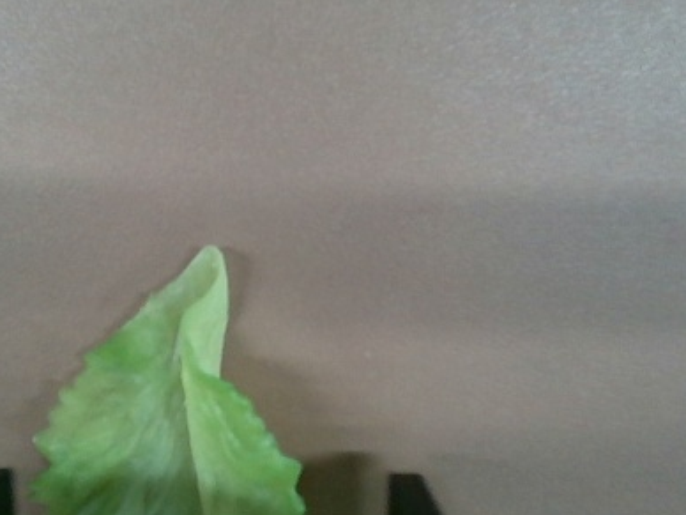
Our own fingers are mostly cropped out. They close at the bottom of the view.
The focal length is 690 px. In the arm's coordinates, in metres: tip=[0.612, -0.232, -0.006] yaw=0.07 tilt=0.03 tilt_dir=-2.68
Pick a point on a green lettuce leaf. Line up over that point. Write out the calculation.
Green lettuce leaf: pixel (167, 484)
Where the gripper would land: (207, 493)
Offset right in the picture ≈ -0.007 m
Offset up in the picture ≈ 0.008 m
Picture right, in the arm's axes = (cos(yaw), sin(yaw)) = (cos(0.07), sin(0.07)) = (0.998, 0.070)
Picture up, in the arm's axes = (-sin(yaw), cos(yaw)) = (-0.070, 0.998)
Move = offset right × picture right + offset up × picture up = -0.007 × (0.998, 0.070) + 0.008 × (-0.070, 0.998) = (-0.008, 0.007) m
Target = tip + move = (0.612, -0.232) + (-0.008, 0.007) = (0.604, -0.225) m
Length of the move = √((-0.008)² + 0.007²) = 0.011 m
Lined up before moving (within 0.02 m)? 0.011 < 0.02, so yes
